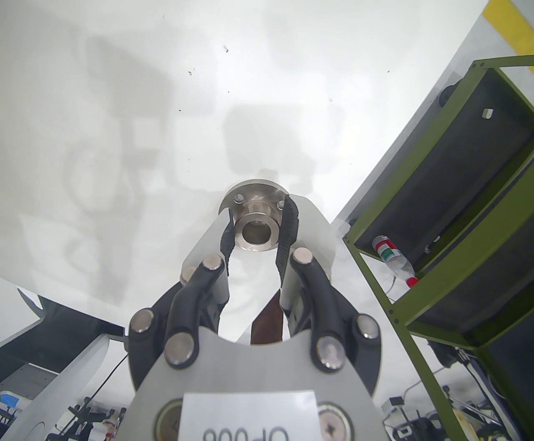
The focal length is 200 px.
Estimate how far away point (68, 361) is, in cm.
52.9
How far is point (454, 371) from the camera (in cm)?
151.6
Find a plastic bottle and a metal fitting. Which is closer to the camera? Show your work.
Plastic bottle: pixel (394, 258), depth ≈ 64.7 cm
Metal fitting: pixel (255, 233), depth ≈ 12.4 cm
Compare the depths: 12.4 < 64.7
Answer: metal fitting
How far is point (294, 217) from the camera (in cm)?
10.4
